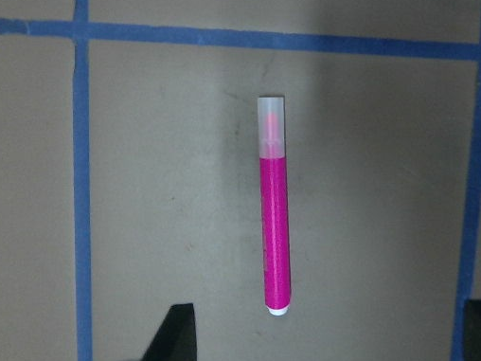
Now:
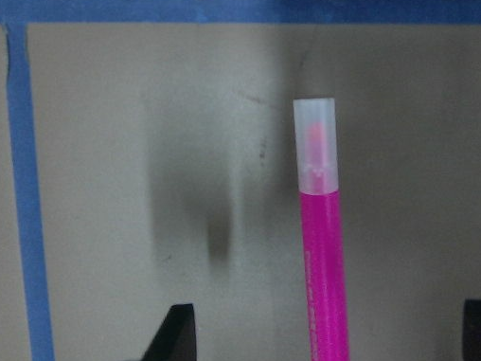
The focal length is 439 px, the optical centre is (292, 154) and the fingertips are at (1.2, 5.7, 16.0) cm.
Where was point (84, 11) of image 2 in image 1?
[127, 34]
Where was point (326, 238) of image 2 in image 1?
[275, 187]
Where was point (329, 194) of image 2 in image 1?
[277, 159]
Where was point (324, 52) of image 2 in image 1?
[279, 67]
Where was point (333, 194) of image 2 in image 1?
[281, 159]
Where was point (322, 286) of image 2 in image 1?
[271, 215]
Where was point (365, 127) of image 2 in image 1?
[301, 117]
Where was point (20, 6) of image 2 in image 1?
[85, 28]
